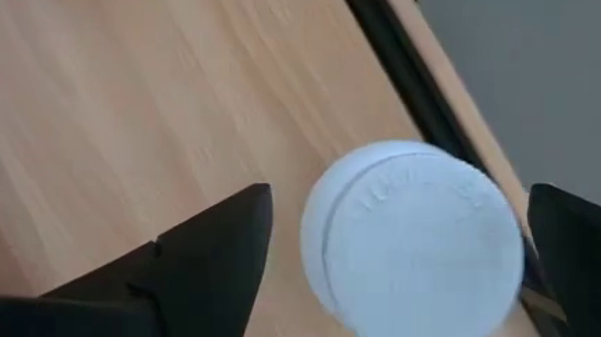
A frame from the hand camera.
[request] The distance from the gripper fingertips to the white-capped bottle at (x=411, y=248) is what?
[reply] 1.2 cm
